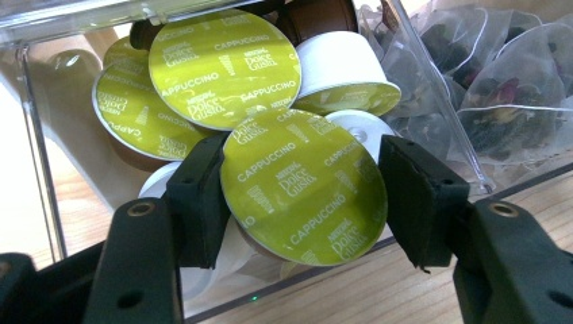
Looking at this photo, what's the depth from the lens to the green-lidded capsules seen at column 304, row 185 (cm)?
Around 7.7 centimetres.
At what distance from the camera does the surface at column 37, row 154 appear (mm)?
It's about 83 millimetres away.
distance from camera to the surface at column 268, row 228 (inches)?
That's 2.7 inches.
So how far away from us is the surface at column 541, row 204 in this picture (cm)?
It's 17.5 centimetres away.
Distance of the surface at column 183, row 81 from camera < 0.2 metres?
yes
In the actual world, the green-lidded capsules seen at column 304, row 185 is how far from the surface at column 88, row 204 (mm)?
About 184 millimetres apart.
